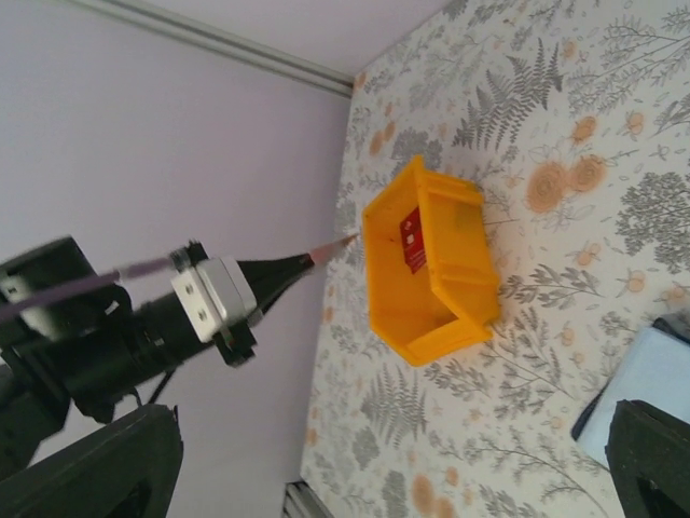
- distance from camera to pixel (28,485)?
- Along the camera's viewing axis, pixel (28,485) is 0.066 m out.
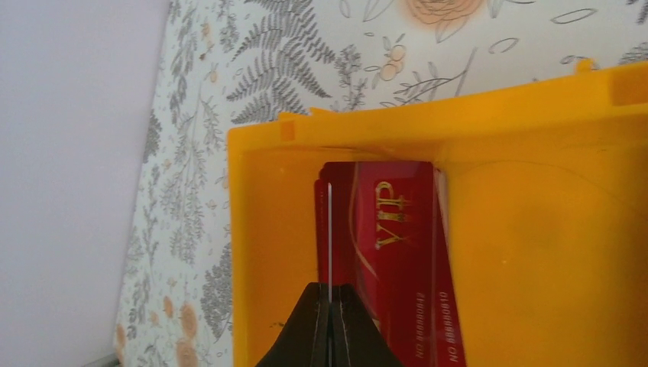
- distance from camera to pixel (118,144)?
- Along the camera's viewing axis, pixel (118,144) is 0.336 m out.
